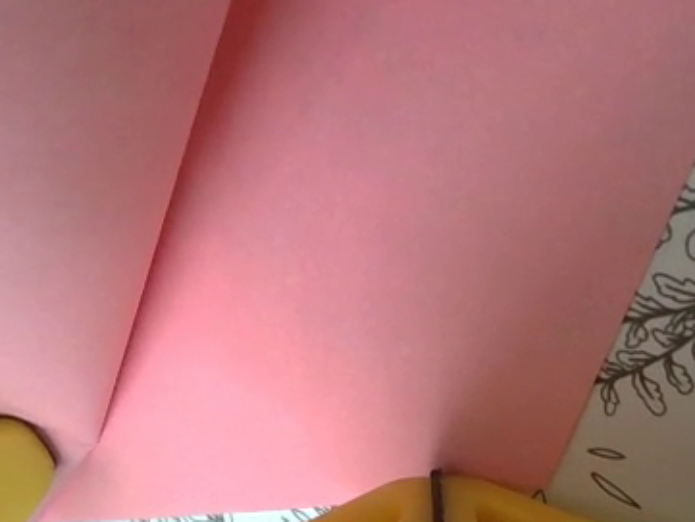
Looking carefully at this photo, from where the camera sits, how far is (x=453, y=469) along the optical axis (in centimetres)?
9.2

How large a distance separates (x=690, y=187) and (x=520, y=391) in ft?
0.098

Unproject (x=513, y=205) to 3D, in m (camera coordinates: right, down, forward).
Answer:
(0.017, -0.006, 0.075)

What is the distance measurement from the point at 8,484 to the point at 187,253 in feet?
0.186

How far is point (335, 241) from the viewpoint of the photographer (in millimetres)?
90

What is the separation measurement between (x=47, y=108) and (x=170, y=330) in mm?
42

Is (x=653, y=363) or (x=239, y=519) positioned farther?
(x=239, y=519)

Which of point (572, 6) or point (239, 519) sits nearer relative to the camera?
point (572, 6)

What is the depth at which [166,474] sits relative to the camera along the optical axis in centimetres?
12.8

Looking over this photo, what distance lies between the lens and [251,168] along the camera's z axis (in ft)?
0.310

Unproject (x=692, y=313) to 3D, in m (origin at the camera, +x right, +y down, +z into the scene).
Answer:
(0.032, 0.005, 0.067)

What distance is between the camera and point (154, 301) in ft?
0.378

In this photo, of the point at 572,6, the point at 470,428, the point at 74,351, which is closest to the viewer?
the point at 572,6

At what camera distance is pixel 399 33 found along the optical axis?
0.250 ft

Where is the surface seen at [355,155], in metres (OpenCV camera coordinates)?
(0.001, -0.012, 0.084)

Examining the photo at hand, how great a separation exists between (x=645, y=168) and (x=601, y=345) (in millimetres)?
19

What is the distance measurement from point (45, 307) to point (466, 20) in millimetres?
69

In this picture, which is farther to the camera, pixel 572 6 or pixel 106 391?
pixel 106 391

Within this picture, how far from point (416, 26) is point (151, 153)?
36 millimetres

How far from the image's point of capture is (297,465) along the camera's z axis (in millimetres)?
109

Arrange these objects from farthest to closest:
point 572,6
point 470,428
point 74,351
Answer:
point 74,351 > point 470,428 > point 572,6

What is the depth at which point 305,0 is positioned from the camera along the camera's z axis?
81mm

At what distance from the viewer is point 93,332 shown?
0.112 meters
